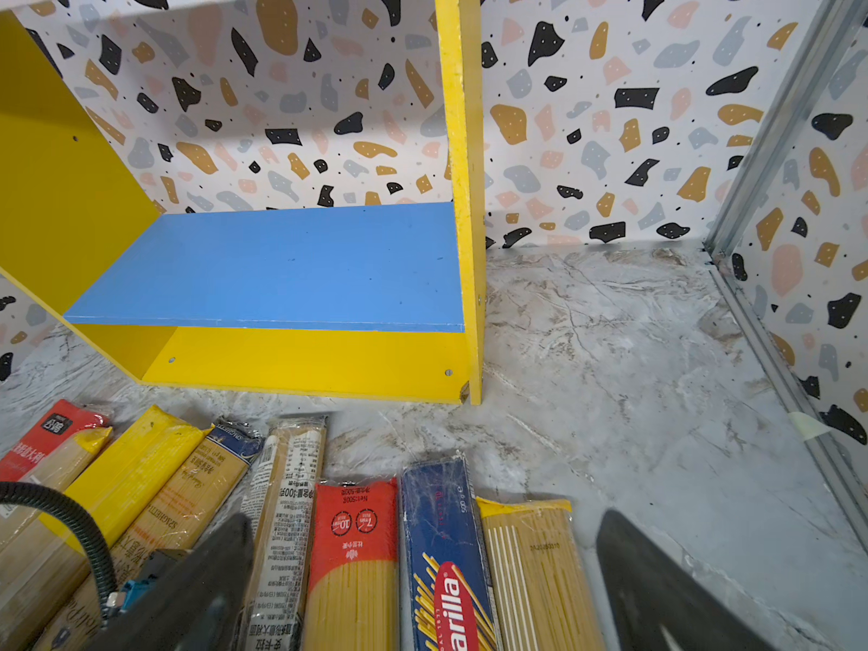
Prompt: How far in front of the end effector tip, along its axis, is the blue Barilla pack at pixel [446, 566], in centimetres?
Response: The blue Barilla pack at pixel [446, 566] is 12.8 centimetres ahead.

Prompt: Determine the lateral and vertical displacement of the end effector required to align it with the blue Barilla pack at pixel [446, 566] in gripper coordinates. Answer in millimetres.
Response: To line the gripper up with the blue Barilla pack at pixel [446, 566] in its own frame, it should move 20 millimetres to the right and 226 millimetres down.

